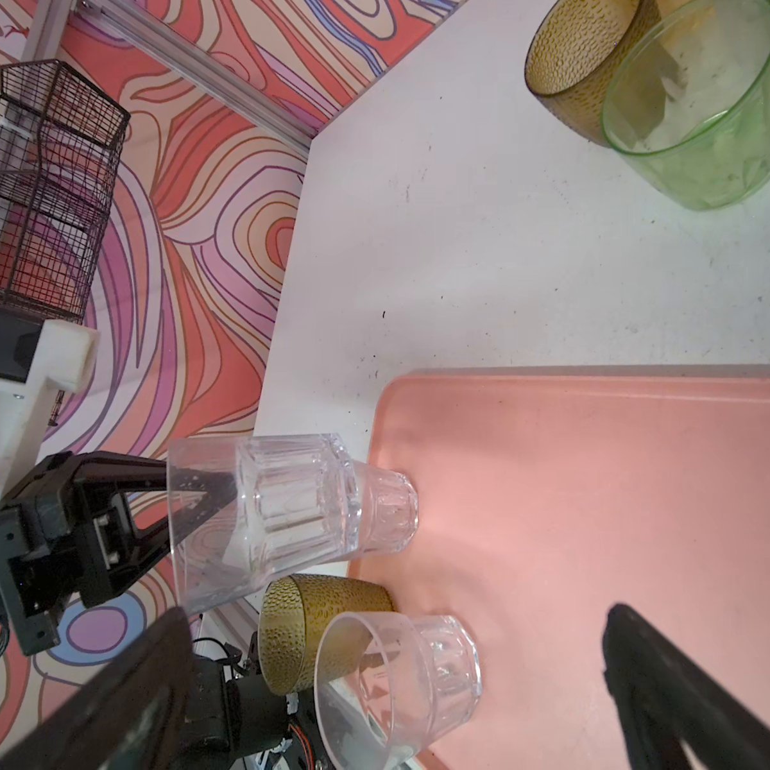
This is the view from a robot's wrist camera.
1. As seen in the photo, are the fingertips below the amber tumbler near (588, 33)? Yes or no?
yes
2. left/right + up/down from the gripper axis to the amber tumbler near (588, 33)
right by 0.137 metres, up by 0.153 metres
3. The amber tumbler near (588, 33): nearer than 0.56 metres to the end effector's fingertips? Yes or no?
yes
